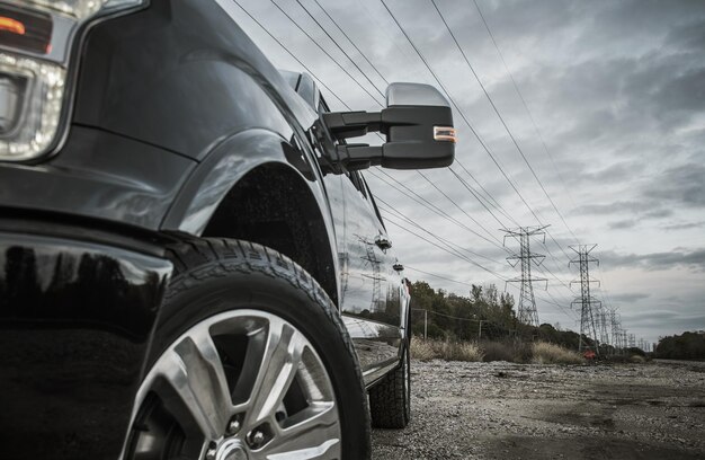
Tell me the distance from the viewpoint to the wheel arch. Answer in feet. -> ~8.3 ft.
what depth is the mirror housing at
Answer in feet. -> ~8.9 ft.
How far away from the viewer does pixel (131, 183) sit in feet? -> ~7.4 ft.
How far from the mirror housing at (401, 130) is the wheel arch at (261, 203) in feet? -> ~1.9 ft.
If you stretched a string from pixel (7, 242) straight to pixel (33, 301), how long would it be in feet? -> ~0.6 ft.
